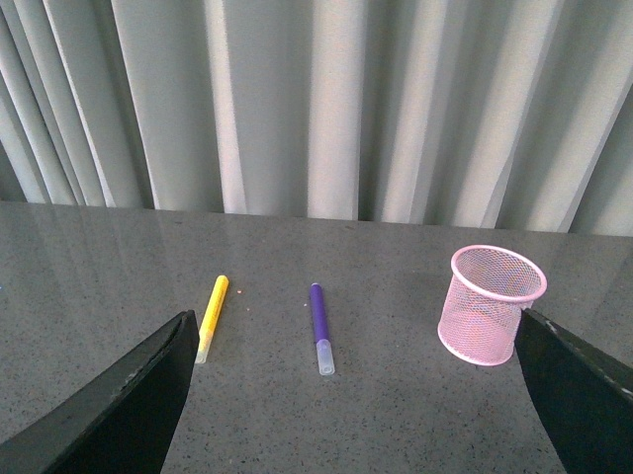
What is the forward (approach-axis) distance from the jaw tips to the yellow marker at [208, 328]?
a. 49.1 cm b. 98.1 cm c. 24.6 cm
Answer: c.
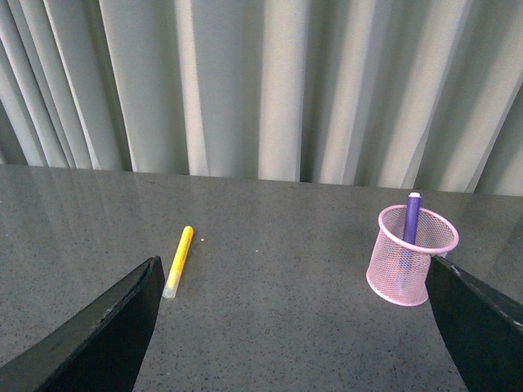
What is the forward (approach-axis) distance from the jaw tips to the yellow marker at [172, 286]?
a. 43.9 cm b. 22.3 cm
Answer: b.
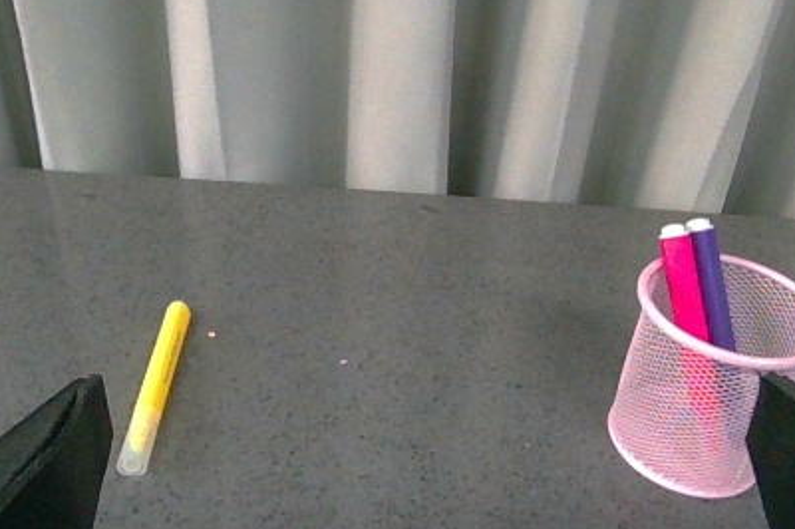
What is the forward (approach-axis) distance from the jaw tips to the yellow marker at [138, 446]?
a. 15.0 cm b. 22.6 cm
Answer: b.
